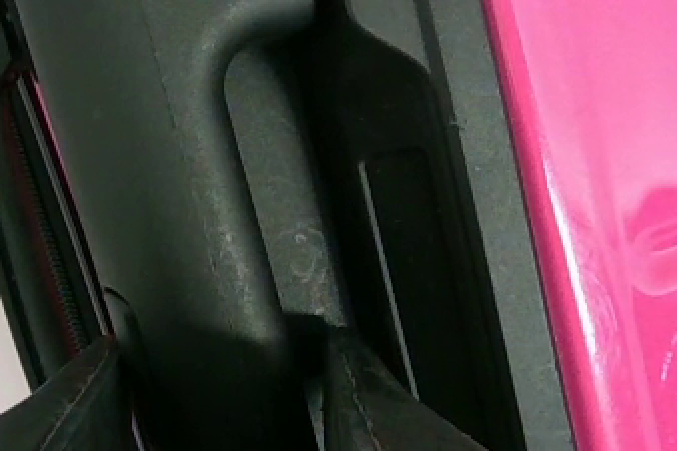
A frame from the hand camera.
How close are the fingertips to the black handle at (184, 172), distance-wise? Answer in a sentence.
Measured from the fingertips, the black handle at (184, 172) is 4.6 centimetres away.
